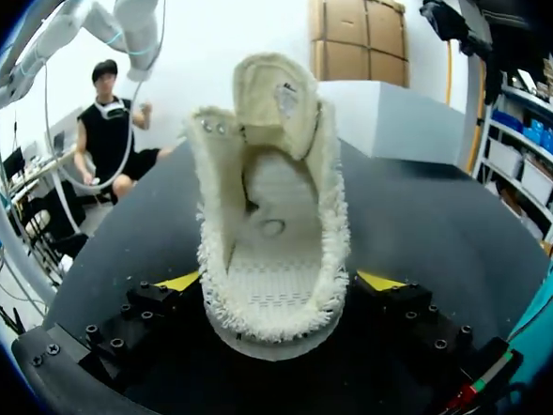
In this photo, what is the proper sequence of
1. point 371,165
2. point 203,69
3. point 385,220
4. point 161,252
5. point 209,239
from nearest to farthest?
point 209,239
point 161,252
point 385,220
point 371,165
point 203,69

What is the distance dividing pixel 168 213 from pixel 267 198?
10.5 cm

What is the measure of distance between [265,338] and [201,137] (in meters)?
0.114

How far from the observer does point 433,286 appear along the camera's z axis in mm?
105

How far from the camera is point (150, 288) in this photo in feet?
0.230

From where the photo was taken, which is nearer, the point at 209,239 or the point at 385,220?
the point at 209,239

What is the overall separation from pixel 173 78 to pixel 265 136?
1546 mm

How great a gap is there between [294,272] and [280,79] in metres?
0.150

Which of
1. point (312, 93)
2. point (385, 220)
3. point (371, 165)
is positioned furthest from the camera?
point (371, 165)

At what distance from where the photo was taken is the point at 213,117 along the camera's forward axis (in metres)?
0.136

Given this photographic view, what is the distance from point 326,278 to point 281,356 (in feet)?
0.136

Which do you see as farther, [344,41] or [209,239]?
[344,41]

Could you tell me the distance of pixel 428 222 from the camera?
0.168 meters

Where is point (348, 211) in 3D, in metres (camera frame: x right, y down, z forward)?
(0.071, 0.004, 0.188)

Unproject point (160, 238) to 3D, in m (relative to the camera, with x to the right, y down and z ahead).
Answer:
(-0.104, 0.027, 0.156)

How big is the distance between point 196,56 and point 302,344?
1.660 metres

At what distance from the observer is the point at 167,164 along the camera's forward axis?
31.5 cm

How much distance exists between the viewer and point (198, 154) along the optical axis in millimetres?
108

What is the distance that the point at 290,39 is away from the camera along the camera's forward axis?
105.6cm

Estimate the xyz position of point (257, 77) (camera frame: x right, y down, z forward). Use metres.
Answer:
(-0.017, -0.110, 0.143)

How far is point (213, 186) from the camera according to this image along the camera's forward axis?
0.105 metres

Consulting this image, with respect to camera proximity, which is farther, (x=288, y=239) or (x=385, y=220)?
(x=385, y=220)

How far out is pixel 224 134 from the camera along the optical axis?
5.87 inches
